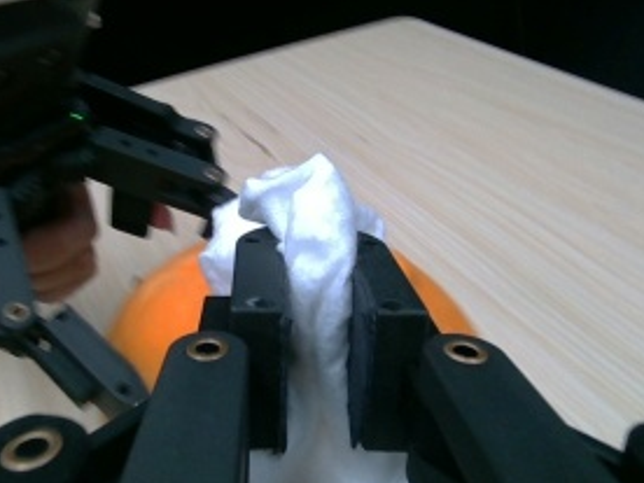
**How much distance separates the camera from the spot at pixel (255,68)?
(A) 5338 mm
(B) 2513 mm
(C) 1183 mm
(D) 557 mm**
D

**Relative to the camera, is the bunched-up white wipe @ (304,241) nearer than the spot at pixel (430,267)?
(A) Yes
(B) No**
A

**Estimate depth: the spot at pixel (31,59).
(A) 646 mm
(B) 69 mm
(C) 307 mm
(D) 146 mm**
D

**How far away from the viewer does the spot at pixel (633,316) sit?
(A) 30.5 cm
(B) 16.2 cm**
A

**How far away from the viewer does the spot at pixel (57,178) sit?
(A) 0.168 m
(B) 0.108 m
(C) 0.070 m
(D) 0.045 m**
A

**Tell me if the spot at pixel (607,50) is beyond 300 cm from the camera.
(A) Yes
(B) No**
B

